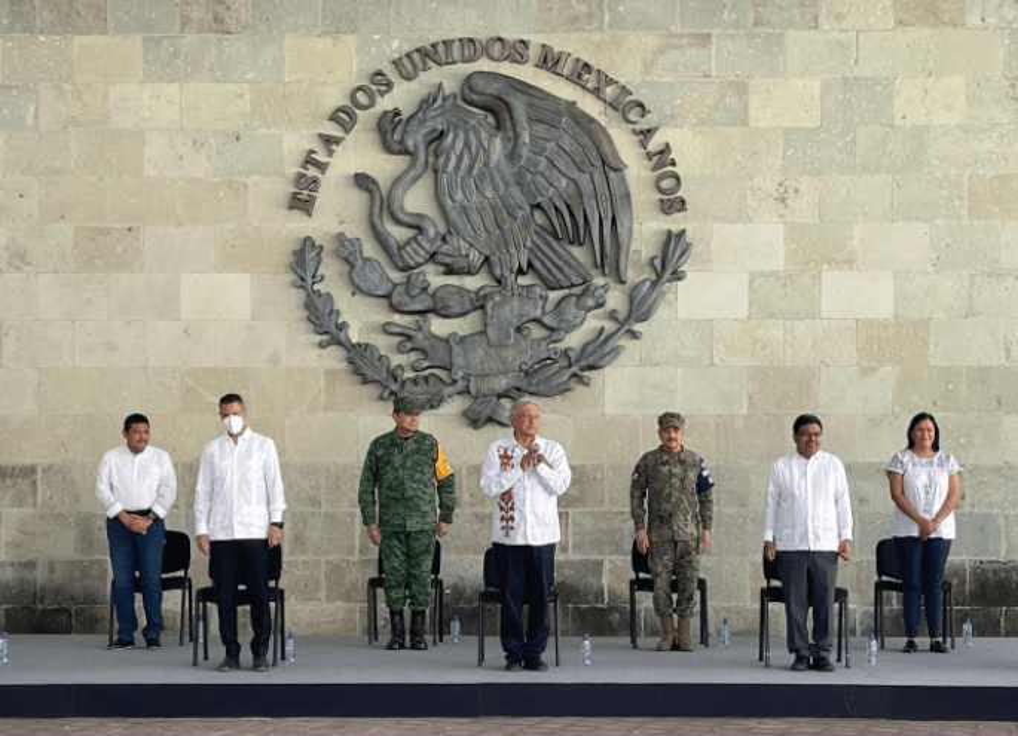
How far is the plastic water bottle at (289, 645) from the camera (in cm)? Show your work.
Endpoints: (290, 631), (290, 663)
Actual size ≈ 18.7 cm
Apparent size = 663 - 631 = 32 px
Focal length ≈ 3090 px
Distance = focal length · actual size / apparent size = 3090 · 18.7 / 32 = 1805.7 cm
